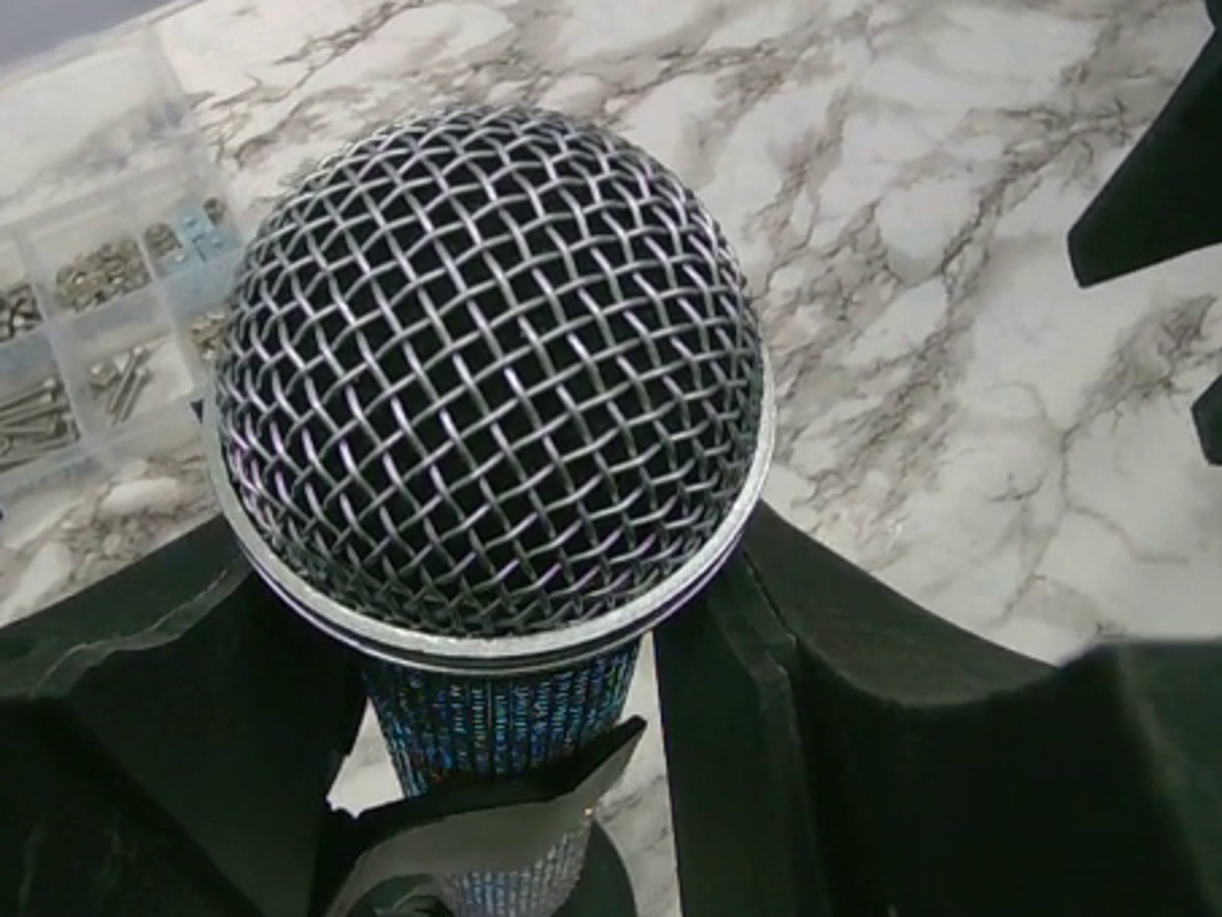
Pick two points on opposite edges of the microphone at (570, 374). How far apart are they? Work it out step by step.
Physical size ≈ 5.3 cm
Edge pixels: (264, 580), (737, 263)
Size in pixels = √((737 - 264)² + (580 - 263)²) = 569 px
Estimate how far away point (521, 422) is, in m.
0.088
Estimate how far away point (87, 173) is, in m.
0.576
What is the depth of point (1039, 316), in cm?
54.4
